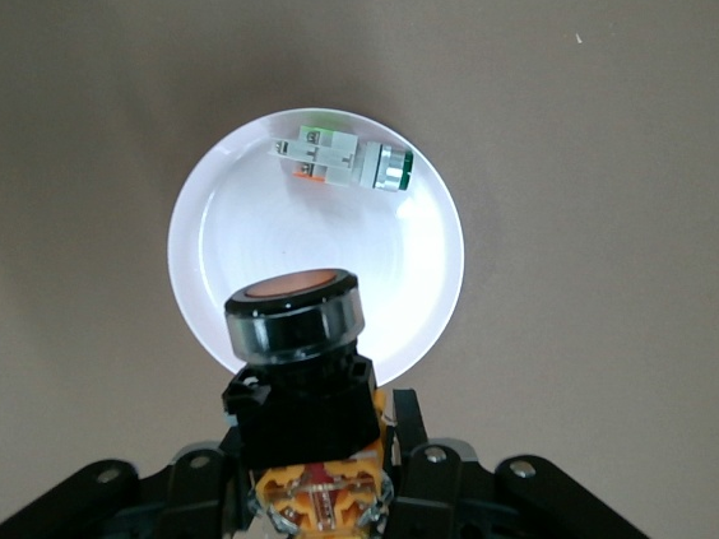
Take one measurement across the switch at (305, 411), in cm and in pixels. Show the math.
True size: about 3.8 cm
Endpoints: (238, 429), (384, 392)
Apparent size = sqrt((384 - 238)^2 + (429 - 392)^2) = 151 px
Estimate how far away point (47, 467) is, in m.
0.348
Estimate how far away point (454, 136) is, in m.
0.313
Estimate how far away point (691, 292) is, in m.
0.325
